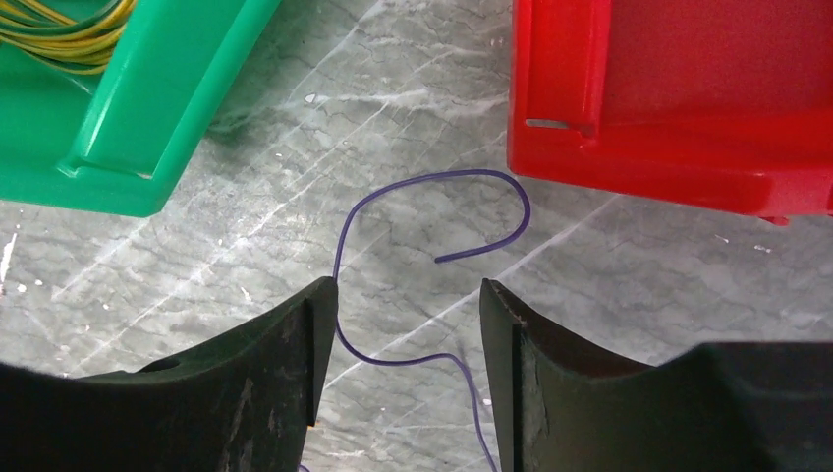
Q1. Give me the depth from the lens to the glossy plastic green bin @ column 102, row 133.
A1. 11.5cm.

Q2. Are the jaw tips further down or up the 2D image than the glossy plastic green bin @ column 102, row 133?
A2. Down.

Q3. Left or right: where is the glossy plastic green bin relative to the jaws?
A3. Left.

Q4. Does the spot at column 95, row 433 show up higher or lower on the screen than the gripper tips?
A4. Lower.

